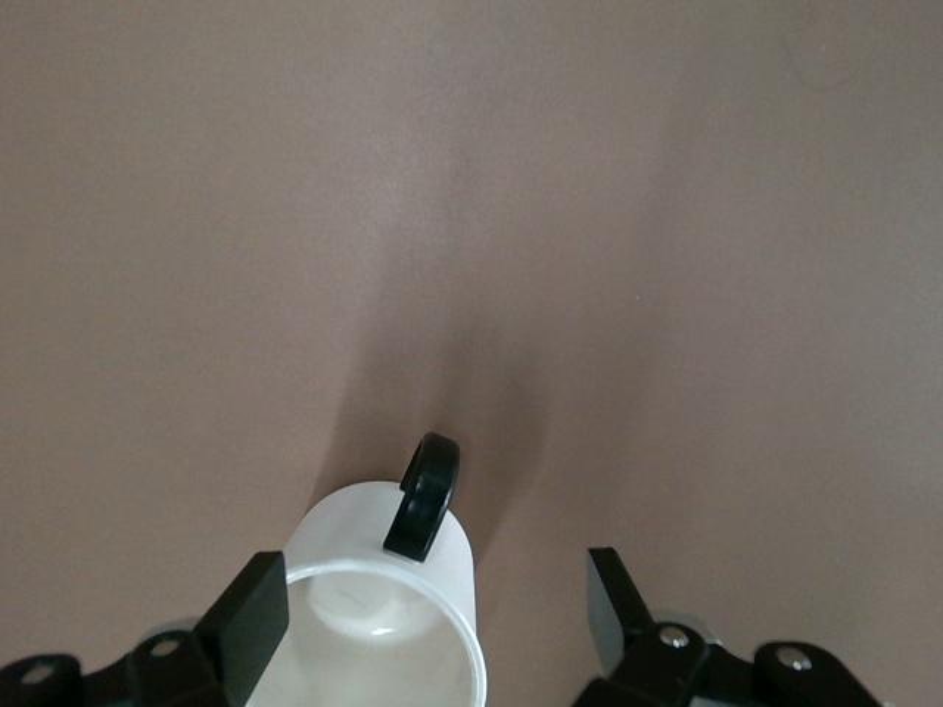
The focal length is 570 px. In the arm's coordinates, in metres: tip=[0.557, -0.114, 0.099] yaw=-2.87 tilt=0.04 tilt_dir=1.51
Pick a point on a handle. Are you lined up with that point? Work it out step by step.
Handle: pixel (430, 477)
Spot straight below the gripper: (445, 501)
Offset right in the picture ~ -0.005 m
Offset up in the picture ~ 0.009 m
Picture right, in the arm's axes = (cos(yaw), sin(yaw)) = (cos(-2.87), sin(-2.87)) = (-0.963, -0.268)
Picture up, in the arm's axes = (-sin(yaw), cos(yaw)) = (0.268, -0.963)
Move = offset right * picture right + offset up * picture up = -0.005 * (-0.963, -0.268) + 0.009 * (0.268, -0.963) = (0.007, -0.007) m
New position = tip + move = (0.557, -0.114) + (0.007, -0.007) = (0.564, -0.121) m
Length of the move = sqrt(0.007**2 + (-0.007)**2) = 0.010 m
Lined up (within 0.02 m)? 0.010 < 0.02, so yes
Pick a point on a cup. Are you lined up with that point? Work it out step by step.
Cup: pixel (377, 558)
Spot straight below the gripper: (445, 501)
Offset right in the picture ~ -0.024 m
Offset up in the picture ~ -0.019 m
Picture right, in the arm's axes = (cos(yaw), sin(yaw)) = (cos(-2.87), sin(-2.87)) = (-0.963, -0.268)
Picture up, in the arm's axes = (-sin(yaw), cos(yaw)) = (0.268, -0.963)
Move = offset right * picture right + offset up * picture up = -0.024 * (-0.963, -0.268) + (-0.019) * (0.268, -0.963) = (0.018, 0.025) m
New position = tip + move = (0.557, -0.114) + (0.018, 0.025) = (0.575, -0.089) m
Length of the move = sqrt(0.018**2 + 0.025**2) = 0.031 m
Lined up (within 0.02 m)? 0.031 >= 0.02, so no
